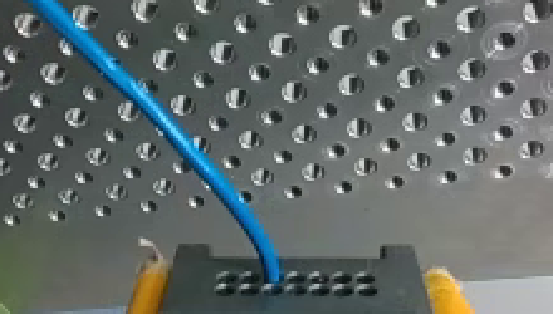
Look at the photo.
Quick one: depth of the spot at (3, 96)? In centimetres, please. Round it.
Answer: 27 cm.
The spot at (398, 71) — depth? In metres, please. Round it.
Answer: 0.25 m.
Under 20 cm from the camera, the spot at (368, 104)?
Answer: Nope.
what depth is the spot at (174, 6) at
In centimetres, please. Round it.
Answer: 24 cm.
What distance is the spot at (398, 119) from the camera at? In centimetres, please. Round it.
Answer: 27 cm.
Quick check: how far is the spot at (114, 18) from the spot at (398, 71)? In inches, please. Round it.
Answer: 4 in.
